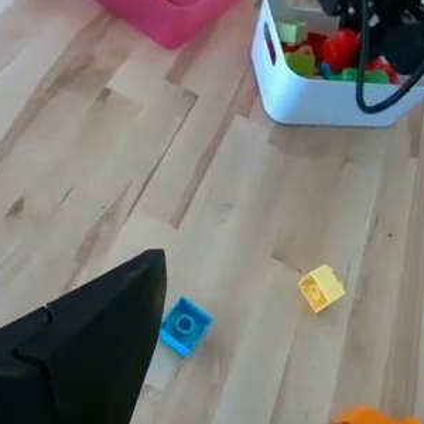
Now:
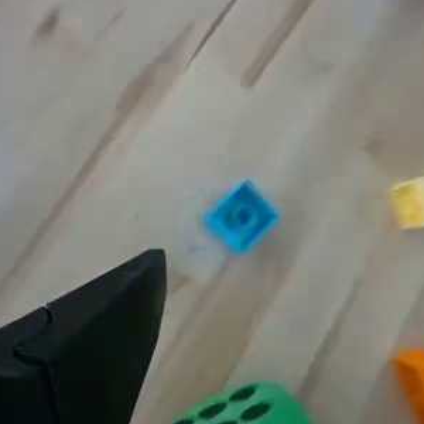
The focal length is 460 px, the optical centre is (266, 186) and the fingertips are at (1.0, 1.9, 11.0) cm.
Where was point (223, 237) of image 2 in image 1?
[172, 346]
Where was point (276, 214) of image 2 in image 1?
[210, 318]
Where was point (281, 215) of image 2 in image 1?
[215, 318]
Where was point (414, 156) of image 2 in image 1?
[312, 254]
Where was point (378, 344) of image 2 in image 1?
[316, 413]
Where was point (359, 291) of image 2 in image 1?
[291, 371]
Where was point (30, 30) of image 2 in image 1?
[2, 215]
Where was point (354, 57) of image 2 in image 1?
[251, 192]
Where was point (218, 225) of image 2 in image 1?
[166, 336]
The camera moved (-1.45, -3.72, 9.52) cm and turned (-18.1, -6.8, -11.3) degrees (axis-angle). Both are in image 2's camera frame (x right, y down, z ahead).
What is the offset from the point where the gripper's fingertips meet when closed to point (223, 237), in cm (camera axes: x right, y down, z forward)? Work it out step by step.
Same point in image 1: (172, 346)
Lens distortion: small
Corrected for the turn = (172, 346) rotated by (18.1, 6.8, 11.3) degrees = (218, 179)
Disparity in y = 179 - 237 = -58 px
Pixels from centre = 179 - 186 = -7 px
Depth = (focal length × move down - pixels from centre × move ahead) / disparity = (460 × (-3.72) - (-7) × 9.52) / (-58) = (-1711.2 - (-66.64)) / (-58) = -1644.56 / (-58) = 28.4 cm
Right of the camera = (x - centre x) × depth / focal length = (223 - 266) × 28.4 / 460 = -2.7 cm
Down from the camera = (y - centre y) × depth / focal length = (237 - 186) × 28.4 / 460 = 3.1 cm
From the fingertips = (right, down, depth) - fingertips = (-2.7, 3.1, 28.4) - (1.0, 1.9, 11.0) = (-3.7, 1.2, 17.4) cm
Would closing now pinch that exact spot? no
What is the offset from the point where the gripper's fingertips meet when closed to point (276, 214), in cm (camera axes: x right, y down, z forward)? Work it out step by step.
Same point in image 1: (210, 318)
Lens distortion: small
Corrected for the turn = (210, 318) rotated by (18.1, 6.8, 11.3) degrees = (256, 162)
Disparity in y = 162 - 214 = -52 px
Pixels from centre = 162 - 186 = -24 px
Depth = (focal length × move down - pixels from centre × move ahead) / disparity = (460 × (-3.72) - (-24) × 9.52) / (-52) = (-1711.2 - (-228.48)) / (-52) = -1482.72 / (-52) = 28.5 cm
Right of the camera = (x - centre x) × depth / focal length = (276 - 266) × 28.5 / 460 = 0.6 cm
Down from the camera = (y - centre y) × depth / focal length = (214 - 186) × 28.5 / 460 = 1.7 cm
From the fingertips = (right, down, depth) - fingertips = (0.6, 1.7, 28.5) - (1.0, 1.9, 11.0) = (-0.4, -0.2, 17.5) cm
Would closing now pinch that exact spot? no
